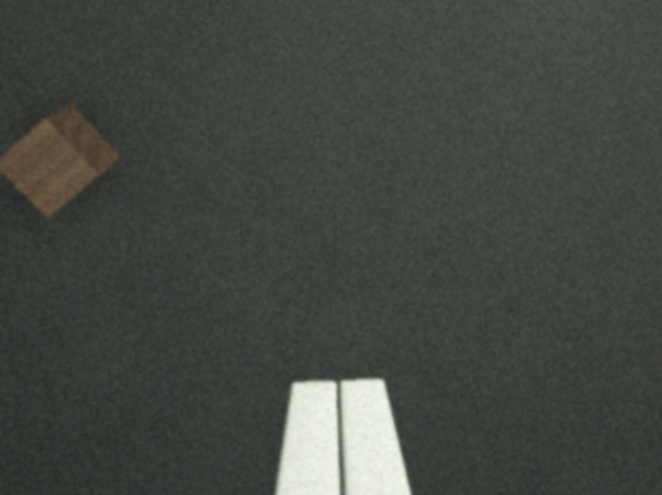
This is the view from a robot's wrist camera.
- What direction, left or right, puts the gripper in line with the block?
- left
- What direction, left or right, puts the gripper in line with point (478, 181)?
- right
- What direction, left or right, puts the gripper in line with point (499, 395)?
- right
